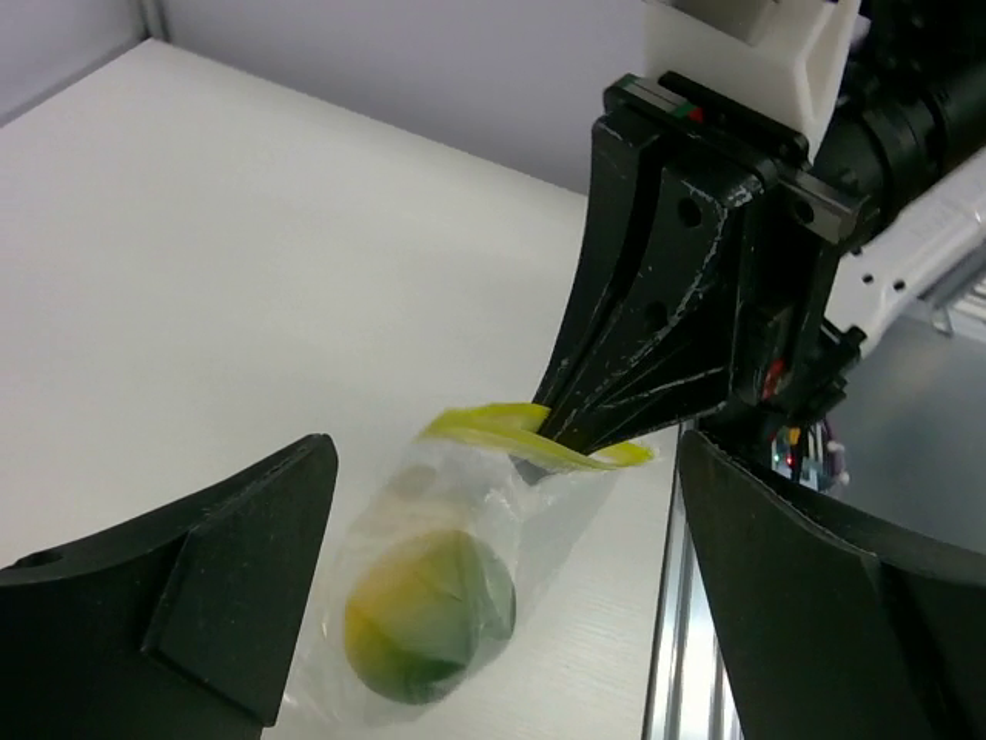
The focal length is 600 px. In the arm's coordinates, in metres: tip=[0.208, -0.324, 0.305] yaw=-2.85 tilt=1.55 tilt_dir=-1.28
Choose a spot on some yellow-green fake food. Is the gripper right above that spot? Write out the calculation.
Yellow-green fake food: at (433, 608)
Spot straight below the gripper: (411, 689)
Error right in the image ~ -0.009 m (as if seen from straight overhead; perspective puts the point's pixel right of the landing spot)
Error up in the image ~ -0.018 m (as if seen from straight overhead; perspective puts the point's pixel above the landing spot)
Image right, in the arm's axes = (cos(yaw), sin(yaw)) = (cos(-2.85), sin(-2.85)) = (-0.958, -0.287)
Image up, in the arm's axes = (-sin(yaw), cos(yaw)) = (0.287, -0.958)
Move = error right * image right + error up * image up = -0.009 * (-0.958, -0.287) + (-0.018) * (0.287, -0.958) = (0.003, 0.020) m
Target = tip + move = (0.208, -0.324) + (0.003, 0.020) = (0.211, -0.304) m
Distance to move = sqrt(0.003**2 + 0.020**2) = 0.02022 m
Lined up (within 0.02 m)? 0.02022 >= 0.02, so no
